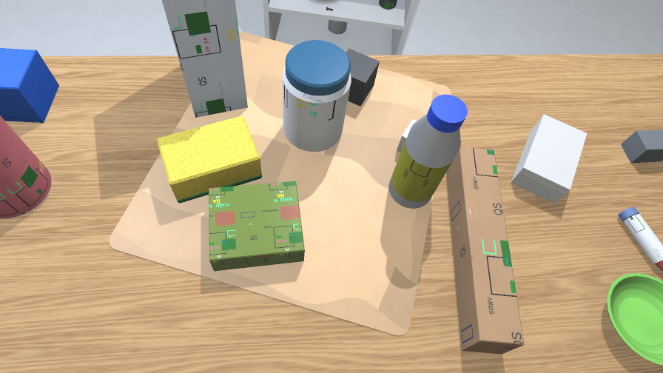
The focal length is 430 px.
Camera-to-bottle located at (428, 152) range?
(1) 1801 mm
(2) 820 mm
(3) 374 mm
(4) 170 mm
(3)
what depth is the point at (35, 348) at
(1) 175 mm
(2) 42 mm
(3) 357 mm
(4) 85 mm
(3)
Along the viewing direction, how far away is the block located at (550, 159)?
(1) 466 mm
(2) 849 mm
(1)
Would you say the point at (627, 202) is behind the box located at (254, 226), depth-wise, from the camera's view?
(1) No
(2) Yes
(2)
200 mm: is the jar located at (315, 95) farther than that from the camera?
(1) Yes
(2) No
(1)
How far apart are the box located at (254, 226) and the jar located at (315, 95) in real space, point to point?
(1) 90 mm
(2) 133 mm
(2)
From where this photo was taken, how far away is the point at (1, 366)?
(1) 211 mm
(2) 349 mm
(2)
